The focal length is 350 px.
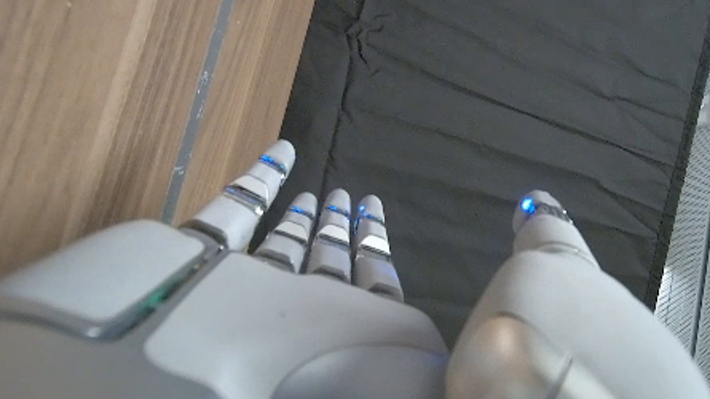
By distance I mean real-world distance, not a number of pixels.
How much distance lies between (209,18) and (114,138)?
0.103 metres

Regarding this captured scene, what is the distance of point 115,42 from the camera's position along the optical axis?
16.9 centimetres

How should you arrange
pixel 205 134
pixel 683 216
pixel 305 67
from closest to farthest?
pixel 205 134 → pixel 305 67 → pixel 683 216

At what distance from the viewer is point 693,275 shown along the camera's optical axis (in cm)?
129.7

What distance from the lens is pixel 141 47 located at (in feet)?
0.611

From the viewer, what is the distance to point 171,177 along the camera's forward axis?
0.823 feet

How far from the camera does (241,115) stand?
0.348 m

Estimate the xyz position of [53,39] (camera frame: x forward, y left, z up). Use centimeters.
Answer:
(14.0, 10.7, 5.4)

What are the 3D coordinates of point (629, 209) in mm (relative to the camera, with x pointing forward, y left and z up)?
(704, -598, -21)

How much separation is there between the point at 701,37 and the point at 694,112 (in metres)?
0.159

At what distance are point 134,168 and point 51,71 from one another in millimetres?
71

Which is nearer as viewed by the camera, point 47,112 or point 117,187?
point 47,112

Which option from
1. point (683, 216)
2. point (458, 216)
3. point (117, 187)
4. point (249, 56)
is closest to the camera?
point (117, 187)

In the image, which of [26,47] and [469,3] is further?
[469,3]

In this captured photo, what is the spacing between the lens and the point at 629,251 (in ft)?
2.326

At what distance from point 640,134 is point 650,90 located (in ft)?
0.315

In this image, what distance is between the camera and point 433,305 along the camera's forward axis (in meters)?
0.651

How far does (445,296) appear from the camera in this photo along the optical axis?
25.78 inches

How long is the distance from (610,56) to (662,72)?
132mm

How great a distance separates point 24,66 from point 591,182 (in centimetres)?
83.2

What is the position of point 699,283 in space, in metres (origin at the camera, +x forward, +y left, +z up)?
(1.268, -1.378, -0.311)

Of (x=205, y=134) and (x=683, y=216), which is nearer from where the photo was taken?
(x=205, y=134)

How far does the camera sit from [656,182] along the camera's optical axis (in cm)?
70.6
